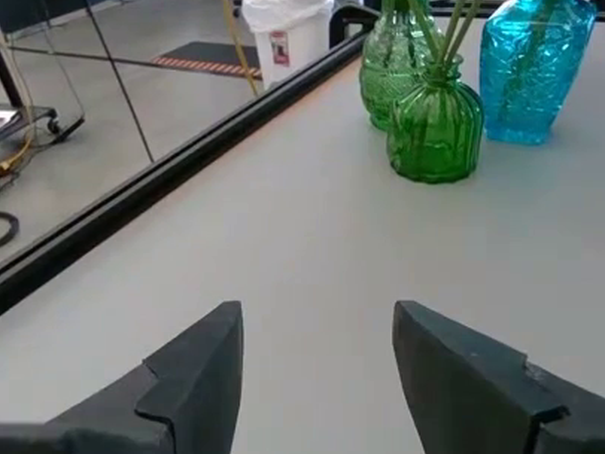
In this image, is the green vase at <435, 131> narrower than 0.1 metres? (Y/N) Y.
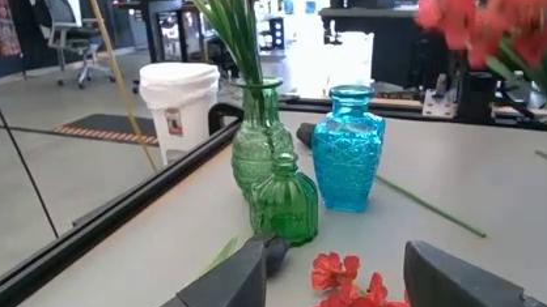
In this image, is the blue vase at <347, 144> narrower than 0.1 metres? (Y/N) Y.
